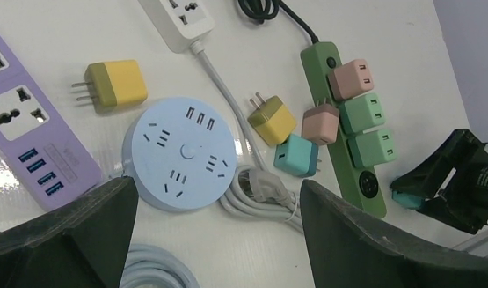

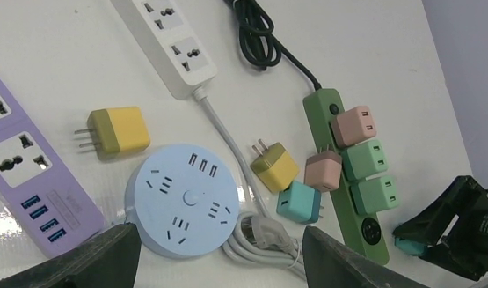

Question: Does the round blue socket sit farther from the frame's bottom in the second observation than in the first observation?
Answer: no

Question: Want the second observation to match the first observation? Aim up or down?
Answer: down

